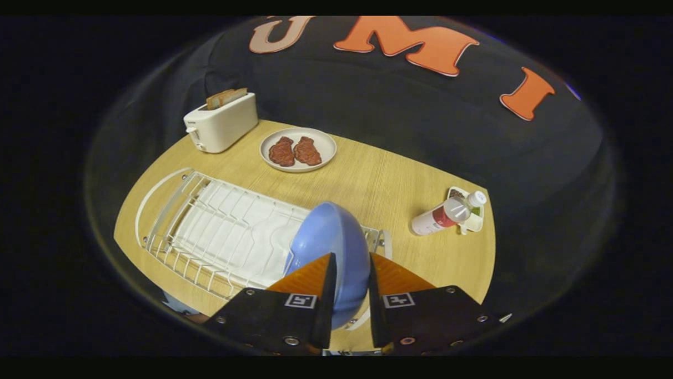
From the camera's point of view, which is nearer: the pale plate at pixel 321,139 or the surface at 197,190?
The surface at 197,190
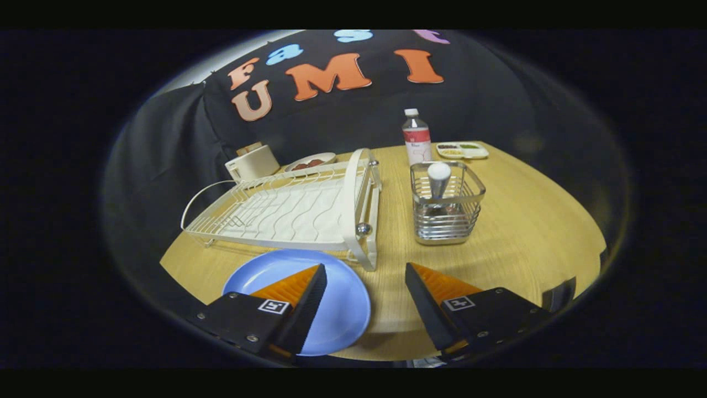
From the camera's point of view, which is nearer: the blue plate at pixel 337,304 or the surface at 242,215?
The blue plate at pixel 337,304
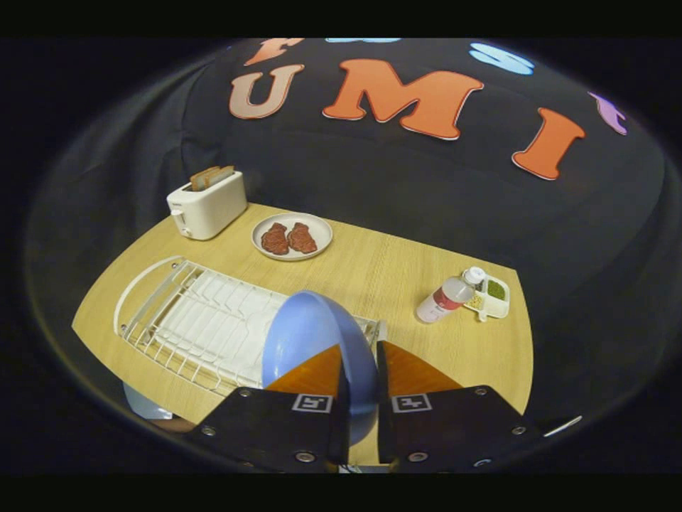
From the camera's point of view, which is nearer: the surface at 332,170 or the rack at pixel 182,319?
The rack at pixel 182,319
